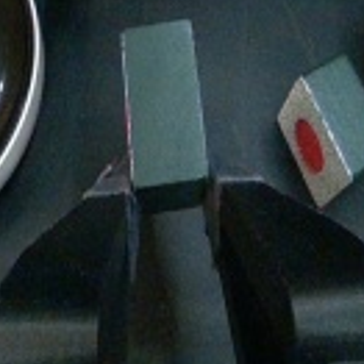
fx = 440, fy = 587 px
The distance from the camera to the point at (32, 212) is 19.3 centimeters.
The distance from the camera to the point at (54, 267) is 8.4 centimeters.
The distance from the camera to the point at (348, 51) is 21.7 centimeters.
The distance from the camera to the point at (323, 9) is 22.1 centimeters.
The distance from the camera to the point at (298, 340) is 7.6 centimeters.
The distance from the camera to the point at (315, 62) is 21.5 centimeters.
